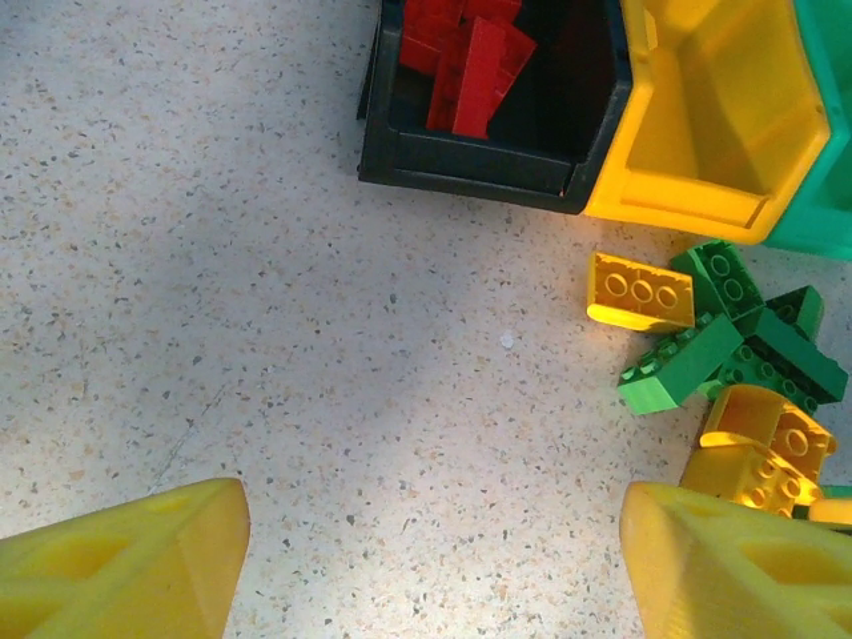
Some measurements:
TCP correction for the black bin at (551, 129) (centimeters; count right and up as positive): [6.6, 3.5]
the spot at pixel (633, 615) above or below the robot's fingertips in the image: below
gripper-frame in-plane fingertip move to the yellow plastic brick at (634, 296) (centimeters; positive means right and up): [10.7, -4.2]
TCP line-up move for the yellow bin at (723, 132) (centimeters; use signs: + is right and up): [18.4, 3.0]
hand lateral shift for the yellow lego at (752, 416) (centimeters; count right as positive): 16.1
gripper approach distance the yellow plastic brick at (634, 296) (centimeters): 18.7
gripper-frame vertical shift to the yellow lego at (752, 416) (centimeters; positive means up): -8.9
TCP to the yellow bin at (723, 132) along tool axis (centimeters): 28.3
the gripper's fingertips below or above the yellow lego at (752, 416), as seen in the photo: below
